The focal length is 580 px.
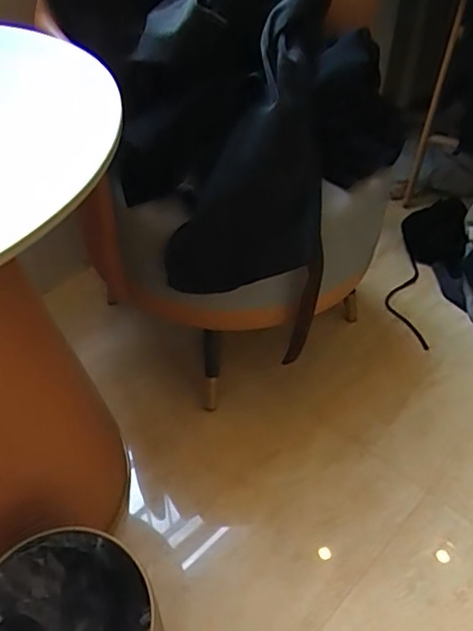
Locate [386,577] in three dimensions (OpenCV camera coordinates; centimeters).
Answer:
(23.2, 40.8, 93.0)

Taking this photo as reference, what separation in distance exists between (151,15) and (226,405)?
0.69 metres

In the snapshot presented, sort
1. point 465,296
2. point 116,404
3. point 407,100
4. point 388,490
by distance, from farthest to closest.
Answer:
point 407,100, point 465,296, point 116,404, point 388,490

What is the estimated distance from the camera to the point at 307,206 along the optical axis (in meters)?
0.79

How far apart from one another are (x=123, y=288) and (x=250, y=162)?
0.34 meters

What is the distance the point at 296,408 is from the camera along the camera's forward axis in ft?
3.72

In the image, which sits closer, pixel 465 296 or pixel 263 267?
pixel 263 267

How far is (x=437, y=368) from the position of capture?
1.23 metres

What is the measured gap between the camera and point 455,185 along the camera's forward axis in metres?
1.66

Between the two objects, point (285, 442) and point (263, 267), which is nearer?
point (263, 267)

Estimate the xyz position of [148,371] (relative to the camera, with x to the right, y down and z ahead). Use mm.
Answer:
(-168, 107, 1104)

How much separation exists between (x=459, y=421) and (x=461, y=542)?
24.2 centimetres

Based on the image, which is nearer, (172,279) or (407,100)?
(172,279)

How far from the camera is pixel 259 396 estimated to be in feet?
3.76

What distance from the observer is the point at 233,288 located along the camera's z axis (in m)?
0.87

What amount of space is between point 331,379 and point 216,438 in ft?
0.88

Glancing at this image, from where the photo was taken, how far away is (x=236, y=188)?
788 mm

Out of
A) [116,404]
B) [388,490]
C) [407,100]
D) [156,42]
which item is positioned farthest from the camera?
[407,100]

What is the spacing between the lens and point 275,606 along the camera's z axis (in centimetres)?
89.2

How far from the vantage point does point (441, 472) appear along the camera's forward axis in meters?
1.06

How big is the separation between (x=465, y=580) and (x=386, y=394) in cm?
35.9

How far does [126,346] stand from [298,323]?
14.18 inches

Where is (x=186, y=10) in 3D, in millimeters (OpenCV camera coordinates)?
(-68, -415, 790)
